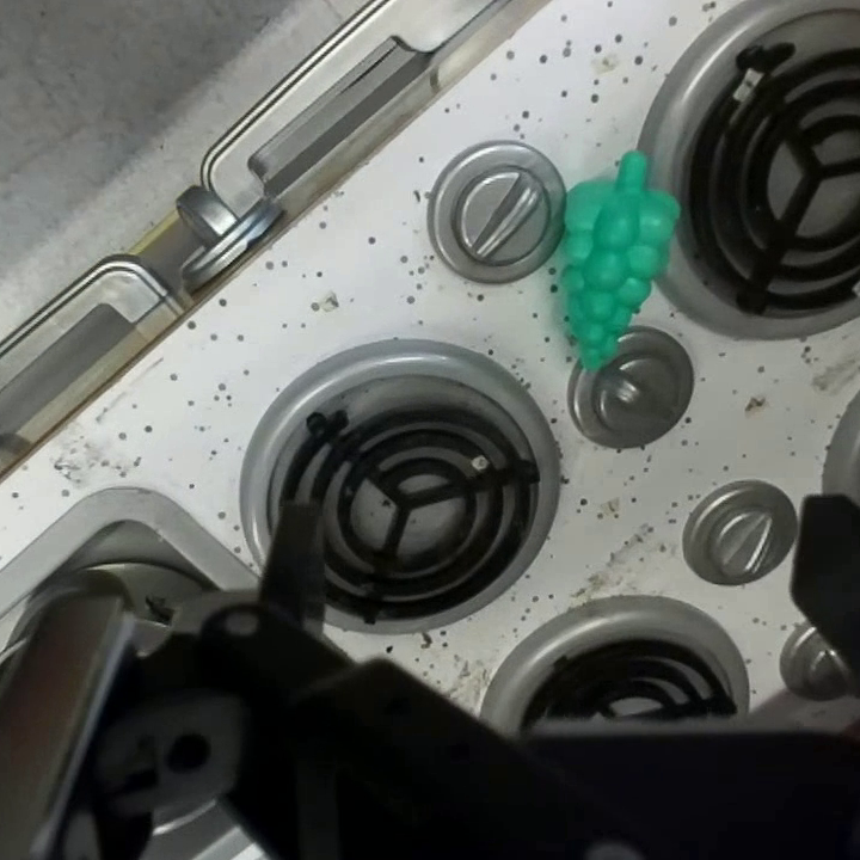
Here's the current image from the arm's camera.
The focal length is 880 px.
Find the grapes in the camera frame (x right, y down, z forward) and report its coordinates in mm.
74, -67, 314
